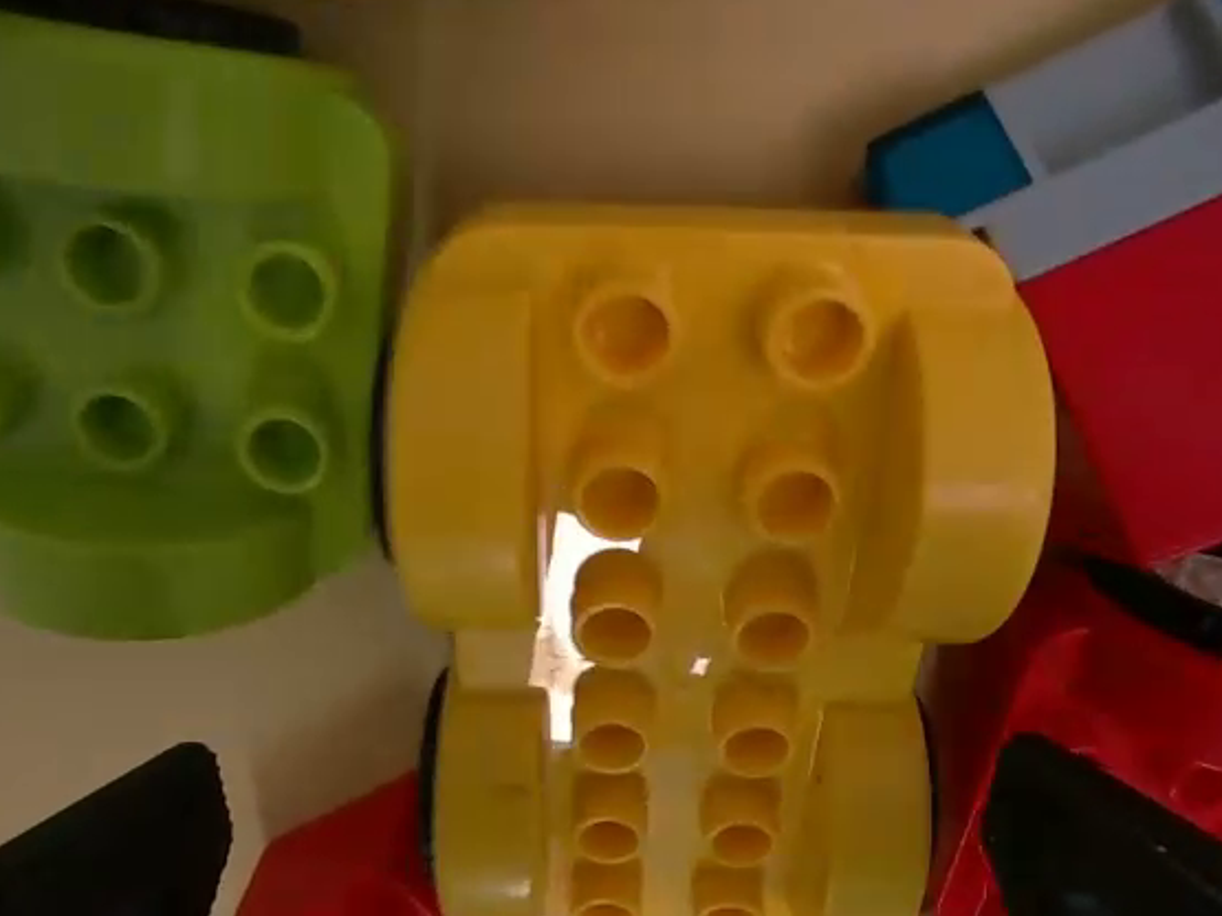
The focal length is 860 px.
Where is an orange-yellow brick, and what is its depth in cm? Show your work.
Location: (789, 399)
Edges: (400, 568), (1025, 584)
Apparent size = sqrt((1025 - 400)^2 + (584 - 568)^2) = 625 px
Real size ≈ 5.6 cm
Depth = focal length * real size / apparent size = 860 * 5.6 / 625 = 7.7 cm
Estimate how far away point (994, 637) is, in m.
0.109
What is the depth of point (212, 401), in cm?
8.7
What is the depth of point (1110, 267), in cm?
8.0
